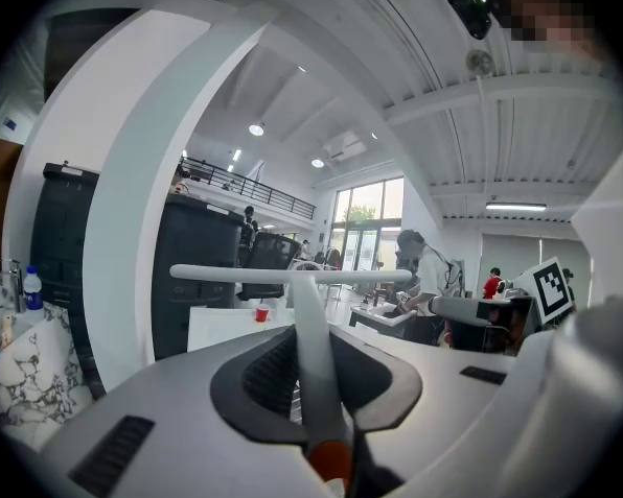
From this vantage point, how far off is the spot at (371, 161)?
5.16 m
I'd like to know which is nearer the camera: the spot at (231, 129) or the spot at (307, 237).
the spot at (231, 129)
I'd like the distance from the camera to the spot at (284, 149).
6.00 m
